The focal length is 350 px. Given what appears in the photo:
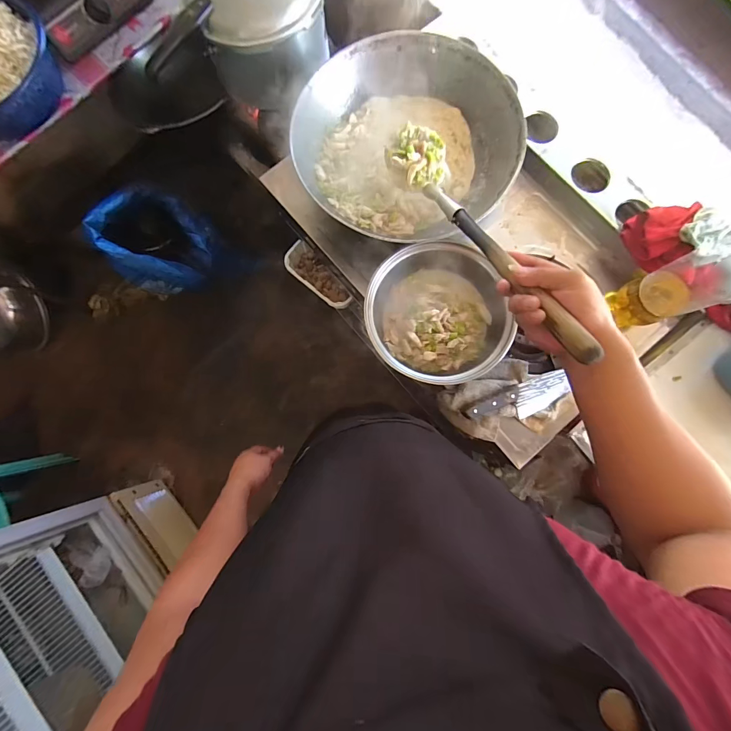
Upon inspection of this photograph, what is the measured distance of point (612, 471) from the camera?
40.3 cm

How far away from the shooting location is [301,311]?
1.664 metres

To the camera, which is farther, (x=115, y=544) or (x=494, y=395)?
(x=115, y=544)

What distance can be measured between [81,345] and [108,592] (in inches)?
41.54

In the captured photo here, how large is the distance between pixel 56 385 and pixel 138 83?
1.280 m

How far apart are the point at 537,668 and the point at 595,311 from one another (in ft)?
1.160

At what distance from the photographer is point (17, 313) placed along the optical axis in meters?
1.413

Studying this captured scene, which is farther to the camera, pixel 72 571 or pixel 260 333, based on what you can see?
pixel 260 333

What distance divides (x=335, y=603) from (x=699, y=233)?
0.806 metres

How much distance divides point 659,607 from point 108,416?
1889mm

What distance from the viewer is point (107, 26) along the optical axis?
913 mm

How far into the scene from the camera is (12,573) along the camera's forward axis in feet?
3.042

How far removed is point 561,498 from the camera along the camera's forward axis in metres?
1.080

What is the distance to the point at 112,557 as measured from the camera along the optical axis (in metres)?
1.093

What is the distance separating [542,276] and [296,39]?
2.558 feet

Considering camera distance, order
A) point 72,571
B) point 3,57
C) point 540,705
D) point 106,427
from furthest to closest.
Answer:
point 106,427, point 72,571, point 3,57, point 540,705

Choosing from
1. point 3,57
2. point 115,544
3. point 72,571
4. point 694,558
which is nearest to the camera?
point 694,558

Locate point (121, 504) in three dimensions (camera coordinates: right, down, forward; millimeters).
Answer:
(-828, 470, 1192)

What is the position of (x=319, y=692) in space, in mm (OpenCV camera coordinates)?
(-23, 166, 178)

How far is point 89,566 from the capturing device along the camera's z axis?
1021 mm

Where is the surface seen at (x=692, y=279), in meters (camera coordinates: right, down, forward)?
(0.591, -0.156, 0.635)

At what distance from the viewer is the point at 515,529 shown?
24.8 centimetres
